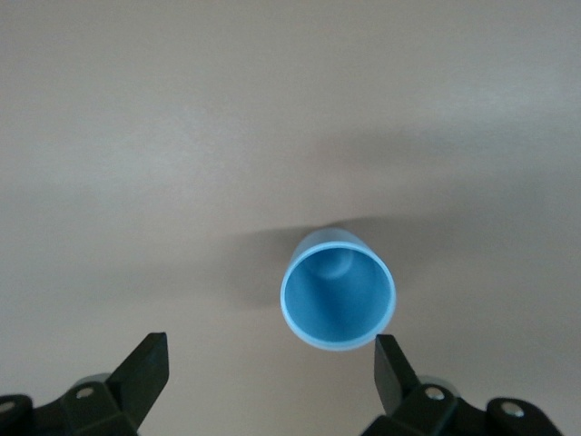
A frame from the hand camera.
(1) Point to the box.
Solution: The camera can't see the box from here.
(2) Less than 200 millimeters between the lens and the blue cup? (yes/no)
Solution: no
